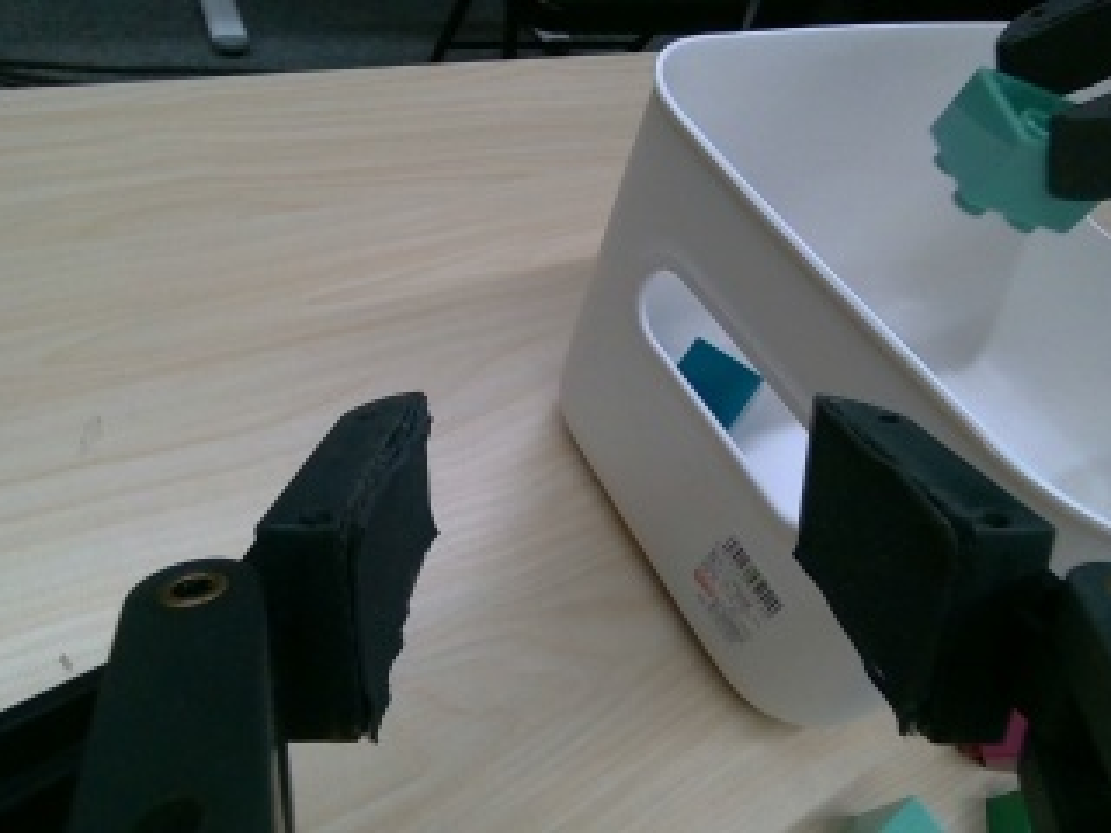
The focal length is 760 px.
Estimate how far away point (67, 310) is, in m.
0.290
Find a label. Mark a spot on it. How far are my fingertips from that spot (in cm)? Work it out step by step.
Where the fingertips would meet: pixel (619, 466), depth: about 11.4 cm
Label: pixel (737, 595), depth: about 22.5 cm
Ahead = object depth - fingertip depth = 22.5 - 11.4 = 11.1 cm
Right of the fingertips: about 4.5 cm
Down from the fingertips: about 4.6 cm
Straight-line distance = sqrt(ahead^2 + right^2 + down^2) = sqrt(11.1^2 + 4.5^2 + 4.6^2) = 12.8 cm
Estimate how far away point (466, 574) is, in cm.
26.1
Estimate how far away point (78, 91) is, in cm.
36.9
